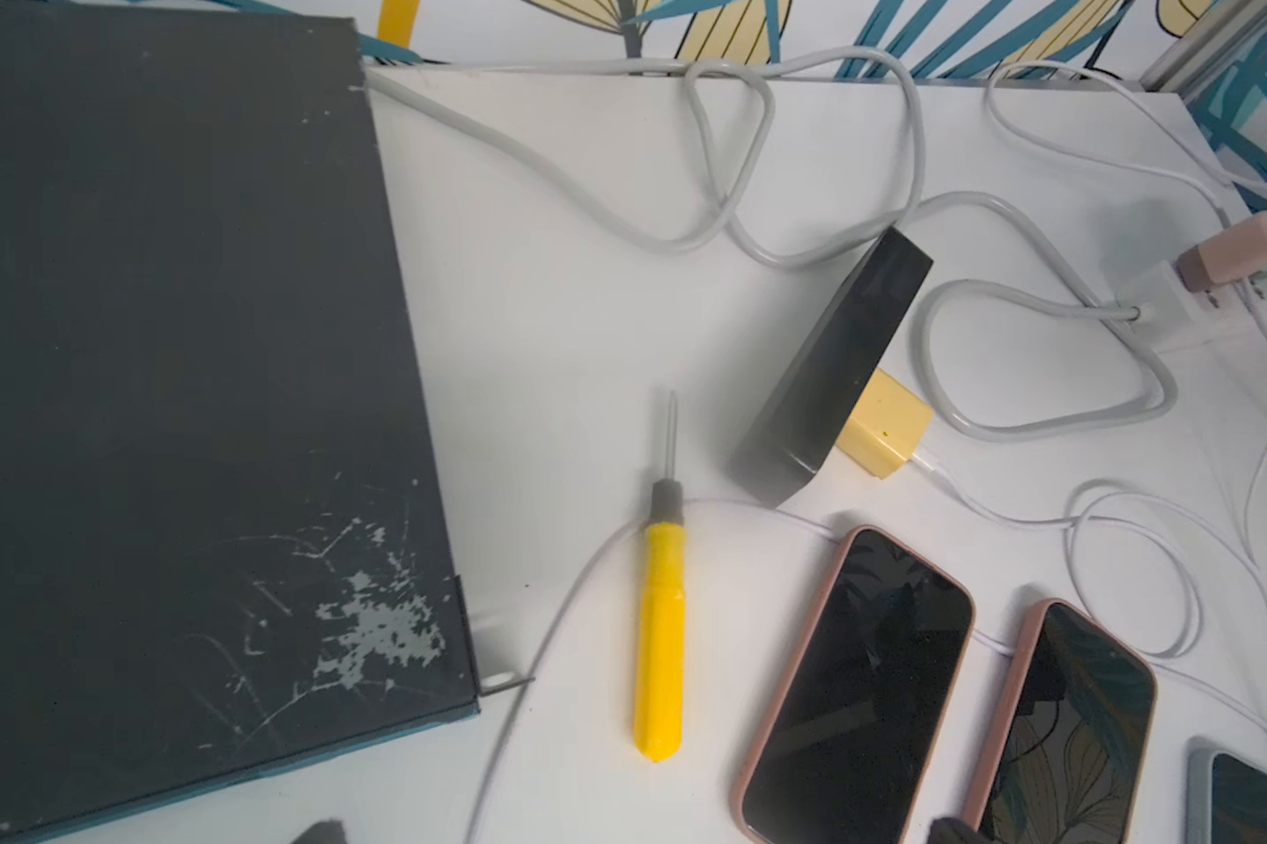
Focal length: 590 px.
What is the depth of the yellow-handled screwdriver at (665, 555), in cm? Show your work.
Real size ≈ 16.6 cm
Edges: (656, 761), (673, 390)
Size in pixels = √((673 − 656)² + (761 − 390)²) = 371 px
Distance from the camera = focal length × real size / size in pixels = 590 × 16.6 / 371 = 26.4 cm
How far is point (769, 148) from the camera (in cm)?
37.8
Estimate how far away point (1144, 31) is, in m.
0.481
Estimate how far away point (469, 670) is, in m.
0.204
